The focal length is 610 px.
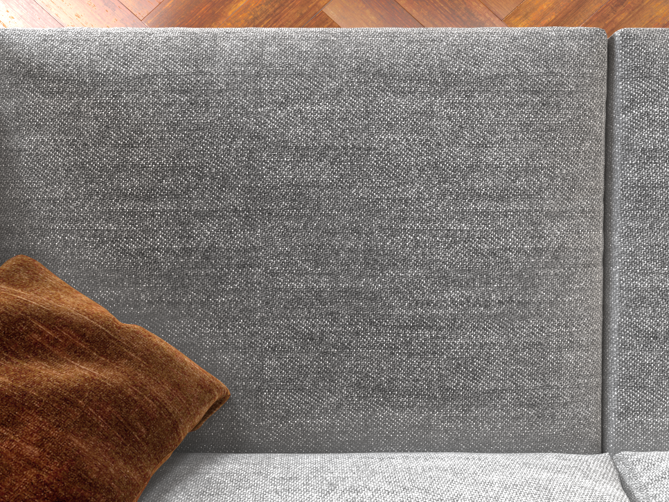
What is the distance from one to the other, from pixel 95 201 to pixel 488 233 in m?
0.74

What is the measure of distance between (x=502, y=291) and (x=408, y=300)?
0.18 meters

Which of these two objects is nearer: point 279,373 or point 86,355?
point 86,355

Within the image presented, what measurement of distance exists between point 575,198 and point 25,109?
1049 millimetres

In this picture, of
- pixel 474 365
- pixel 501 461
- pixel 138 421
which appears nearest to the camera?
pixel 138 421

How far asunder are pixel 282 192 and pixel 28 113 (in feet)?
1.63

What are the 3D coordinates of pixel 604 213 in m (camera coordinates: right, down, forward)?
(0.53, -0.07, 1.22)

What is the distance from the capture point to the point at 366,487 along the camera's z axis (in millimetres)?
1017

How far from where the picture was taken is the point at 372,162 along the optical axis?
1.16 meters

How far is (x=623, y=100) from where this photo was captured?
3.87 ft

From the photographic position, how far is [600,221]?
1.19 m

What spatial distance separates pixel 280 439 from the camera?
119 cm

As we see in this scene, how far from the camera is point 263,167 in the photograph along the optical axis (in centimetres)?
116

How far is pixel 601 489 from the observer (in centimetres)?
105

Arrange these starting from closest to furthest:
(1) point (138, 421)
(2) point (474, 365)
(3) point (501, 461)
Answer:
1. (1) point (138, 421)
2. (3) point (501, 461)
3. (2) point (474, 365)

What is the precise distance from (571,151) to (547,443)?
22.1 inches

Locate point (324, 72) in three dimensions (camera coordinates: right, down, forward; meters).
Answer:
(-0.02, -0.34, 1.17)

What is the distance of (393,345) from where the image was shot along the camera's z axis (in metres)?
1.17

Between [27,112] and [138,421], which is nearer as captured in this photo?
[138,421]

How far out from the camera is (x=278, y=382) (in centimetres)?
117

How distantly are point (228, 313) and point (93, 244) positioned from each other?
0.28 m

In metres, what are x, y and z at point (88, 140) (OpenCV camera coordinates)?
(-0.46, -0.21, 1.14)
